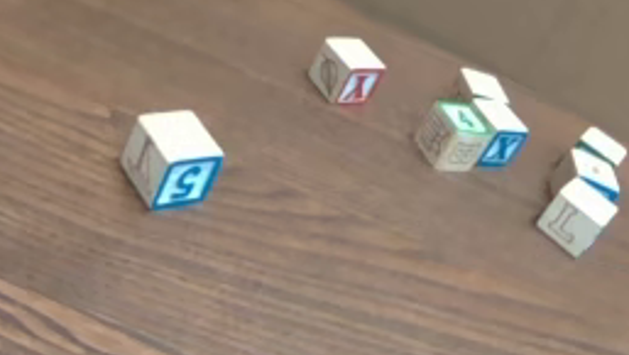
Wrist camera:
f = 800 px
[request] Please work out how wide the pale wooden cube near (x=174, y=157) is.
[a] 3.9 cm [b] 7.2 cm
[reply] [a]
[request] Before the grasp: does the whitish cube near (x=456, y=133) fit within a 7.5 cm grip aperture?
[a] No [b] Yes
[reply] [b]
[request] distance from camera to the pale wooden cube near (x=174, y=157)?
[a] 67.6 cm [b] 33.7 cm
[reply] [b]
